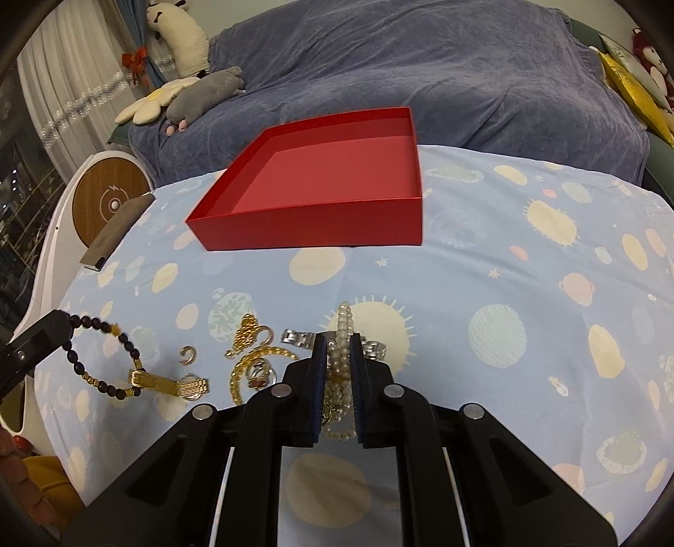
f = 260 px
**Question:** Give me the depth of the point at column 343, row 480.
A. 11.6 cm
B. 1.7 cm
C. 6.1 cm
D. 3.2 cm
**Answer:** A.

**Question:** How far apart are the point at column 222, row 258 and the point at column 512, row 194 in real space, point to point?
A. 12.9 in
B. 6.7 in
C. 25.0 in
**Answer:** A.

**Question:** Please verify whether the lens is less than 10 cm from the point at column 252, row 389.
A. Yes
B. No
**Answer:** B.

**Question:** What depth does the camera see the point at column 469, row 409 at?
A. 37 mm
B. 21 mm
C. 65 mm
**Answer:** C.

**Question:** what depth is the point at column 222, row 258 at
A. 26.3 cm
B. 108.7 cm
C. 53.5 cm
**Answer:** A.

